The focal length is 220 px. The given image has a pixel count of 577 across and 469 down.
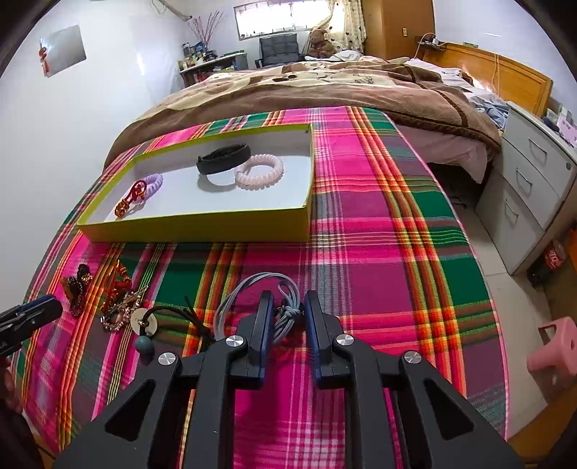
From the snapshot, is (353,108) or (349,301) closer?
(349,301)

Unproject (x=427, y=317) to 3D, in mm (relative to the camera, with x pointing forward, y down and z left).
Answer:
(111, 46, -86)

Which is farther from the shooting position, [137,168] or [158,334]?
[137,168]

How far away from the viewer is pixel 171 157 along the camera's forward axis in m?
0.272

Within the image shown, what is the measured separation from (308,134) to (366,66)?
1.211 metres

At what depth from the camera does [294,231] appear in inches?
5.94

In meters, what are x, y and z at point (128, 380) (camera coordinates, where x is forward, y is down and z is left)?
(0.102, 0.097, 0.110)

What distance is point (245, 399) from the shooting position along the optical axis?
0.097m

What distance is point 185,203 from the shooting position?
0.694 ft

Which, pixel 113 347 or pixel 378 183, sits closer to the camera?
pixel 113 347

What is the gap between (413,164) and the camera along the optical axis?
20.9cm

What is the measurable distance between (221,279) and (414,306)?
0.130 metres

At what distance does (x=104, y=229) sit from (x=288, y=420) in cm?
23.7

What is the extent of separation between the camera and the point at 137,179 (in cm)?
28.6

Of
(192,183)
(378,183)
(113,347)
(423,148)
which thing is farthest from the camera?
(423,148)

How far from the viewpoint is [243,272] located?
0.496ft

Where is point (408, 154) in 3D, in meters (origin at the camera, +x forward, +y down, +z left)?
(0.225, -0.107, -0.148)

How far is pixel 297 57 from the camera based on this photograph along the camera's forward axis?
1876 millimetres

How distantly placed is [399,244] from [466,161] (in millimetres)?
770

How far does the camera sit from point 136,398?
4.5cm

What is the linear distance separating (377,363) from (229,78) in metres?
1.545

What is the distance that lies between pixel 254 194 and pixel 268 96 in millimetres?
658

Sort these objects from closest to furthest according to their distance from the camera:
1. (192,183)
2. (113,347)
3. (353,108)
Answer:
(113,347)
(192,183)
(353,108)
